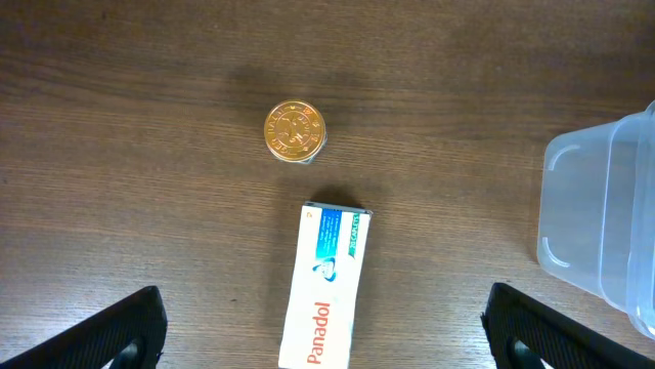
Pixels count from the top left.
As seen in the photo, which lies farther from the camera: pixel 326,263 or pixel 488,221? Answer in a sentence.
Comparing how far pixel 326,263 and pixel 488,221 are from the camera, the farther is pixel 488,221.
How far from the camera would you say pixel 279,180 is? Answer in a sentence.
The range from the camera to pixel 279,180 is 264 mm.
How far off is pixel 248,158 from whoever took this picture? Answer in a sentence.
The depth of pixel 248,158 is 263 mm.
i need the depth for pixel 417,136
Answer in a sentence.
Pixel 417,136 lies at roughly 267 mm from the camera.
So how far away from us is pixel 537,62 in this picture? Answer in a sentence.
Seen from the camera, pixel 537,62 lies at a depth of 269 mm.
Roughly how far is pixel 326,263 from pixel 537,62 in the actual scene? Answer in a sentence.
A string stretched from pixel 326,263 to pixel 537,62 would measure 235 mm.
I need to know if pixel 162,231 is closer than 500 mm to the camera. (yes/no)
Yes
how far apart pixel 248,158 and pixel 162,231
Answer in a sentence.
The Euclidean distance from pixel 248,158 to pixel 162,231 measures 89 mm.
